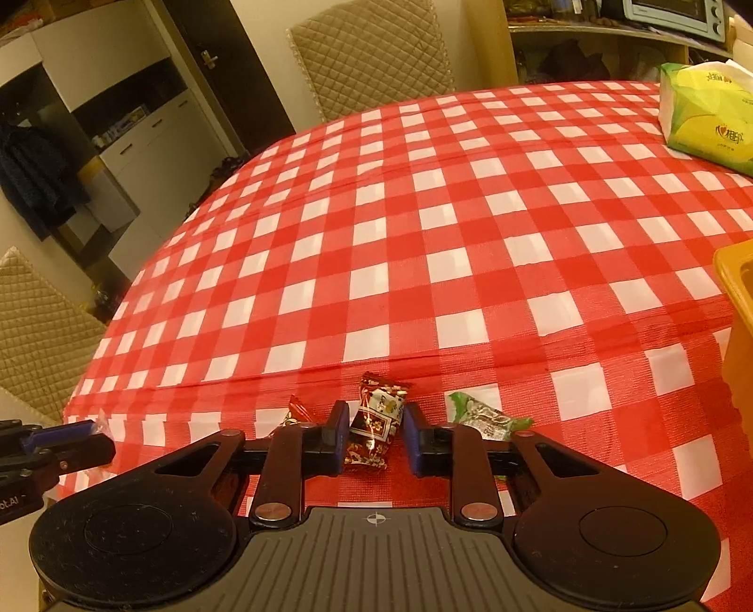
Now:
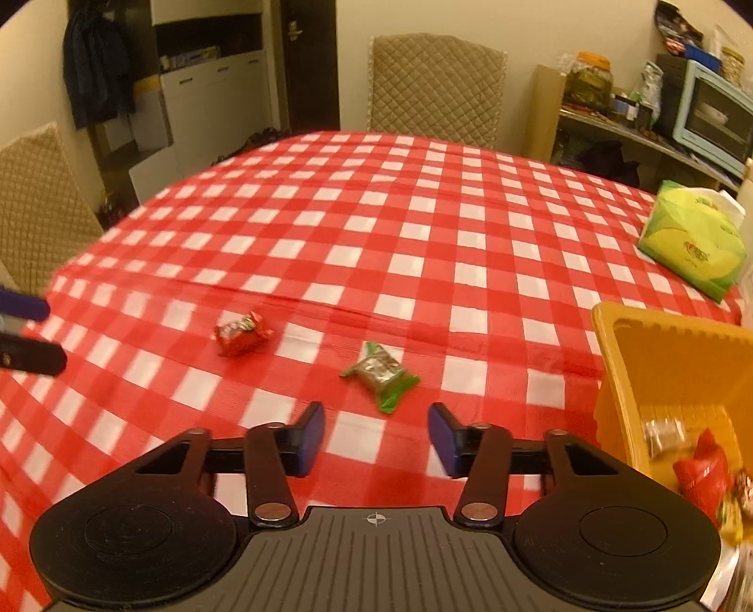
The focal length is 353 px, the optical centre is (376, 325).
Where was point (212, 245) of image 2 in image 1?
[210, 323]
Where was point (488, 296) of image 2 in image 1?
[560, 270]
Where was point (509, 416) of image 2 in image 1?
[644, 422]
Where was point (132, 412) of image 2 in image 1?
hidden
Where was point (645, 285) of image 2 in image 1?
[698, 188]
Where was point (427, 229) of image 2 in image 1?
[449, 208]
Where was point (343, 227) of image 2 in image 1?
[351, 243]
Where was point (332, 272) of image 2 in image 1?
[363, 309]
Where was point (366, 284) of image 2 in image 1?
[412, 310]
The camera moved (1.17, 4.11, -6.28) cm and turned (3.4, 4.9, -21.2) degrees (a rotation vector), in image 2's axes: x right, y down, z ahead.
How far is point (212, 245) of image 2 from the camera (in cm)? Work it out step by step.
Same point in image 1: (210, 323)
Lens distortion: too large to triangulate
Estimated depth ≈ 32.5 cm
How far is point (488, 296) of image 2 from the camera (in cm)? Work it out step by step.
Same point in image 1: (560, 270)
Lens distortion: too large to triangulate
Estimated depth ≈ 26.8 cm
